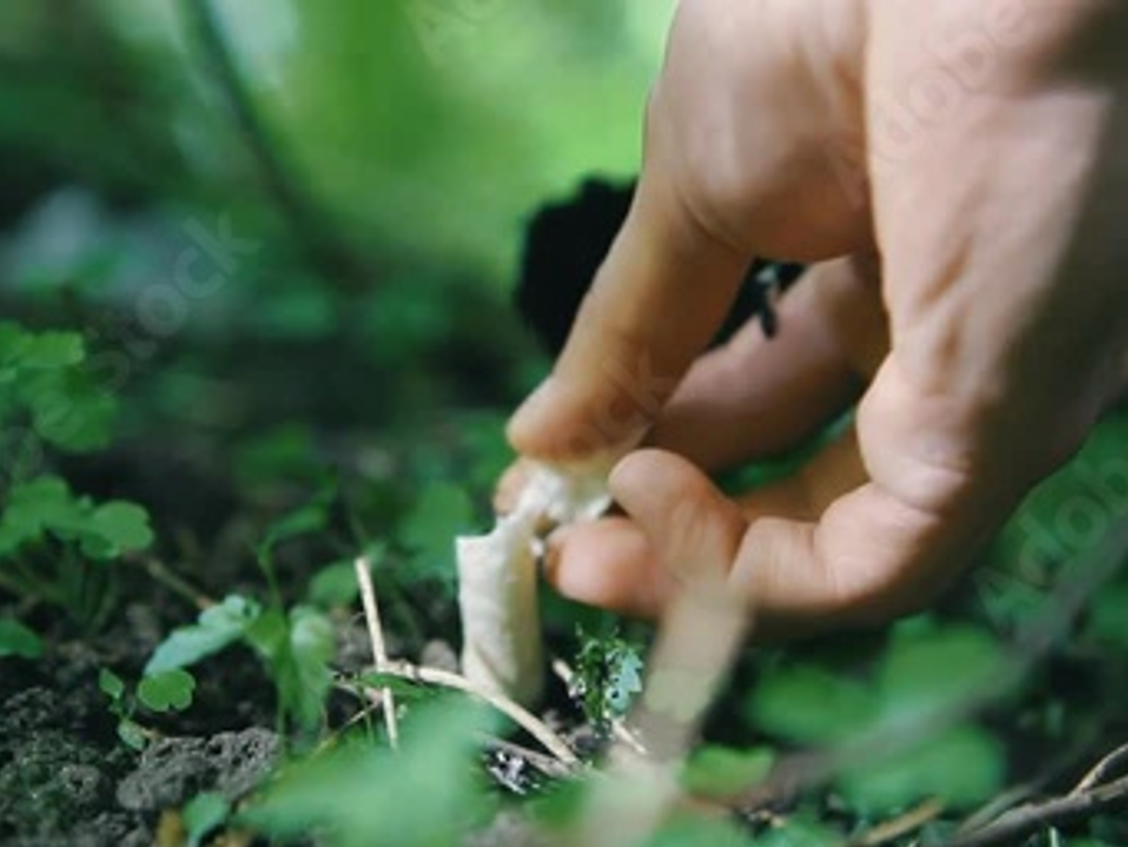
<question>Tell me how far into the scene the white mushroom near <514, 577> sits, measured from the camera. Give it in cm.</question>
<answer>53.5 centimeters from the camera.</answer>
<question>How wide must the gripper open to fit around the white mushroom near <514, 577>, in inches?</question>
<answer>0.6 inches, roughly.</answer>
